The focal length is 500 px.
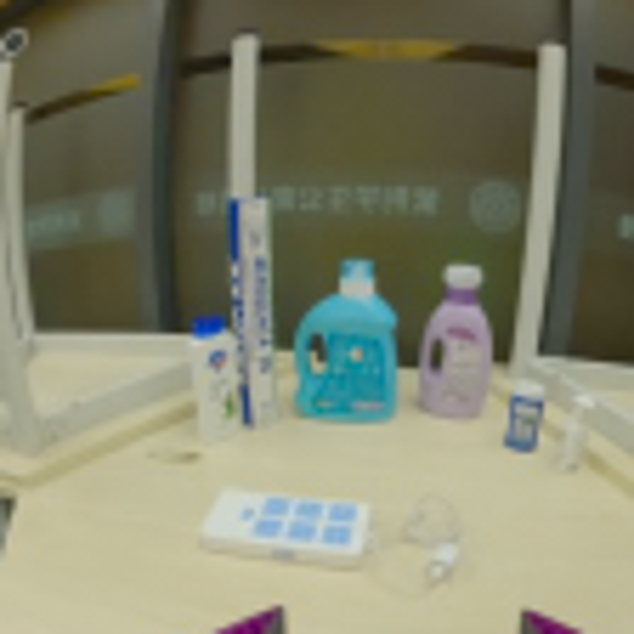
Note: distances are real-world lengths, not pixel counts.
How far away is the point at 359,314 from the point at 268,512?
369 mm

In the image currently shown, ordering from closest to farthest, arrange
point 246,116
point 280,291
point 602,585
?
1. point 602,585
2. point 246,116
3. point 280,291

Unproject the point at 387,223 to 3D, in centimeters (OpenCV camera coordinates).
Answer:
(15.8, -22.4, 115.1)

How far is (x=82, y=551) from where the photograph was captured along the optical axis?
1.787 feet

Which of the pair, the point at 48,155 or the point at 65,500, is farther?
the point at 48,155

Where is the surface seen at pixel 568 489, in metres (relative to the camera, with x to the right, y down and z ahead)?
(0.371, 0.246, 0.632)

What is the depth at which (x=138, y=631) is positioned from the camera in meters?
0.42

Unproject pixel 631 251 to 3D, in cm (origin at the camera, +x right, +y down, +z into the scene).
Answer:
(72.9, -19.4, 101.2)

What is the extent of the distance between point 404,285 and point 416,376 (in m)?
0.24

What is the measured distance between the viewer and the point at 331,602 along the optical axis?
46.5 cm

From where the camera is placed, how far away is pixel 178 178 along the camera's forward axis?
1225 mm

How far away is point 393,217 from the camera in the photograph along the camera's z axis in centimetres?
114.4

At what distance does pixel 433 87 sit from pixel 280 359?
0.71 metres

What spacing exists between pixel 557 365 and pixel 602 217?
388 mm

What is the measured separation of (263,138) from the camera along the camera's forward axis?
1161mm

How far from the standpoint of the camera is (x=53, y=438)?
773mm

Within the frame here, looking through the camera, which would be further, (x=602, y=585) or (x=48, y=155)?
(x=48, y=155)

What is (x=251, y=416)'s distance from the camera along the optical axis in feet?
2.81

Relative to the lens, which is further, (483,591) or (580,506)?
(580,506)

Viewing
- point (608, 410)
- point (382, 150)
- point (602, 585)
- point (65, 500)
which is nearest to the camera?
point (602, 585)

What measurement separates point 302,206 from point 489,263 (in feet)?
1.52

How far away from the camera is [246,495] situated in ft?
2.03

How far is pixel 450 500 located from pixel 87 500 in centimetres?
54.0
